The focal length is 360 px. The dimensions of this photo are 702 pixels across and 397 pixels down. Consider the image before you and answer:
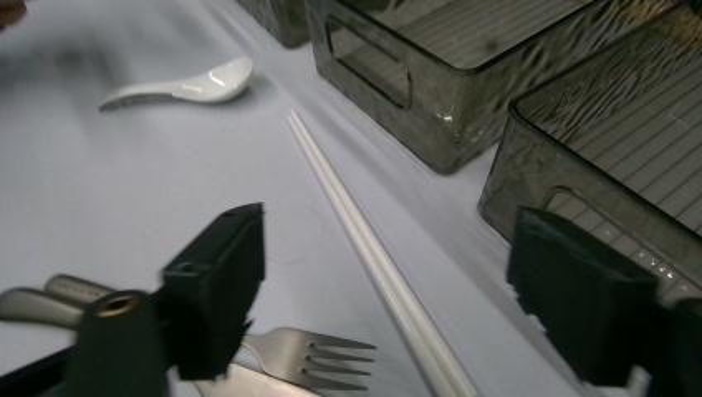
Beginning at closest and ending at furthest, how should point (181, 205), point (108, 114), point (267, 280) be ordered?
point (267, 280)
point (181, 205)
point (108, 114)

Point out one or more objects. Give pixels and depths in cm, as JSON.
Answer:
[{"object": "metal fork", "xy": [307, 354], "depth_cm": 17.0}]

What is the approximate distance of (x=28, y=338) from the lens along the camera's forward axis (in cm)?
18.9

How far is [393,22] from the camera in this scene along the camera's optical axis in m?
0.320

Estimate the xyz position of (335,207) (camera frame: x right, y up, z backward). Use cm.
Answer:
(-0.9, -0.6, -21.8)

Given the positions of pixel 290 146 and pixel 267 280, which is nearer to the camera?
pixel 267 280

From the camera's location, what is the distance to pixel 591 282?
68 mm

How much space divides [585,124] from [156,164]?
28.8 cm

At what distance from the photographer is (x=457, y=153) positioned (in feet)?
0.692

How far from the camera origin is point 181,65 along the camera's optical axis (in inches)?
12.70

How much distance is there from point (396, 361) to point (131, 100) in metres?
0.288

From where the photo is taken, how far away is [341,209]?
21.7 centimetres

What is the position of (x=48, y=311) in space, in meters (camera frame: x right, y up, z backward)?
(-0.161, -0.061, -0.190)

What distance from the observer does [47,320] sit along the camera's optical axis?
189 millimetres

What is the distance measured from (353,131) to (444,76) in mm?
94

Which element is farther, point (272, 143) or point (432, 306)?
point (272, 143)

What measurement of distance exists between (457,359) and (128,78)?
1.127ft

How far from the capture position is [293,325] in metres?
0.180
